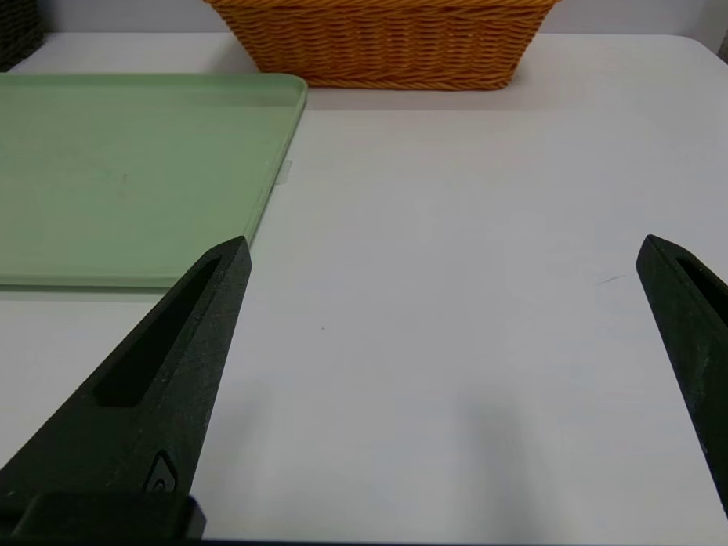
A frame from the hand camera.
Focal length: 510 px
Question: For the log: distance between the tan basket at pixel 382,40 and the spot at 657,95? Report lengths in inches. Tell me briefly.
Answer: I'd say 9.6 inches.

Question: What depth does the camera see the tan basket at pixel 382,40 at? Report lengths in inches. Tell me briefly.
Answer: 16.3 inches.

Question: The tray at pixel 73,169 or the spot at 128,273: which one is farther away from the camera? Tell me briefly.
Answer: The tray at pixel 73,169 sits farther back.

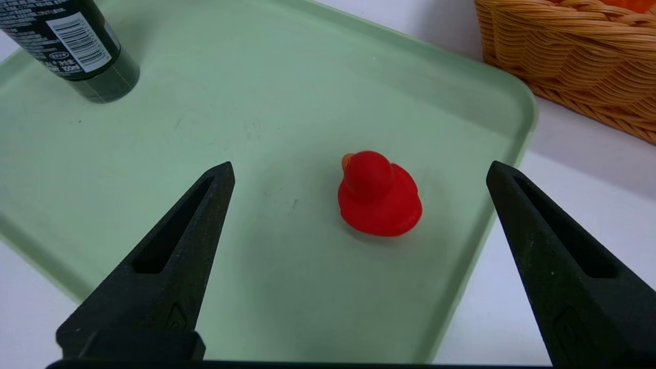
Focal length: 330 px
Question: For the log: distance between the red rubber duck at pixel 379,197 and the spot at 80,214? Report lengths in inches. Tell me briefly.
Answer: I'd say 7.8 inches.

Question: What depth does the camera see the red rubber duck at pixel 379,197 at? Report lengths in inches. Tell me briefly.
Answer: 7.0 inches.

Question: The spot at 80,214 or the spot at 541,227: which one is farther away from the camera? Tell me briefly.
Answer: The spot at 80,214 sits farther back.

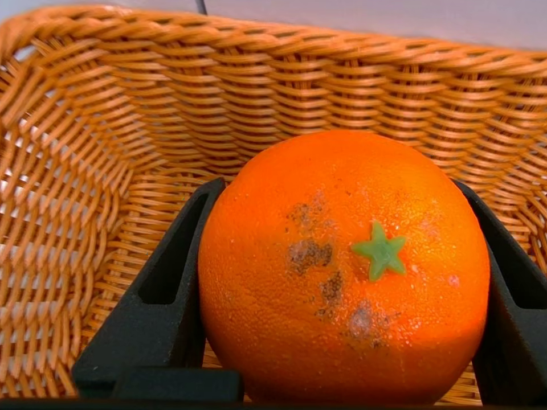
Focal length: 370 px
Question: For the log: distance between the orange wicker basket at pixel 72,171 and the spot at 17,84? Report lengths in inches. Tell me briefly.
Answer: I'd say 1.7 inches.

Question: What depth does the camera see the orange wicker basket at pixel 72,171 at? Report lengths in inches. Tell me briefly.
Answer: 7.2 inches.

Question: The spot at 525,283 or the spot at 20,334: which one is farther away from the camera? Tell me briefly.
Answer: The spot at 20,334 sits farther back.

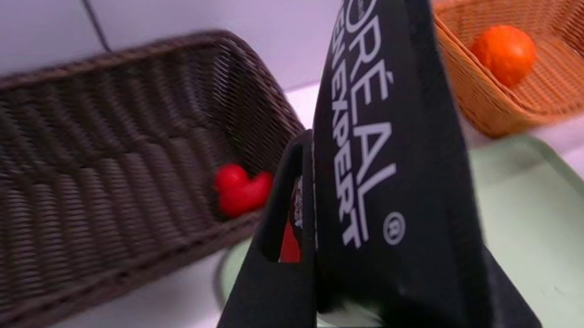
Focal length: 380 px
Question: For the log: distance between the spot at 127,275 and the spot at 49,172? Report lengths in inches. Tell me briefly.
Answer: I'd say 7.5 inches.

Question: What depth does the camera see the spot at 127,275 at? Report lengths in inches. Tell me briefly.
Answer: 9.1 inches.

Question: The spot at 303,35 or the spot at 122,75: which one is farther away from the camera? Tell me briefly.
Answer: The spot at 303,35 sits farther back.

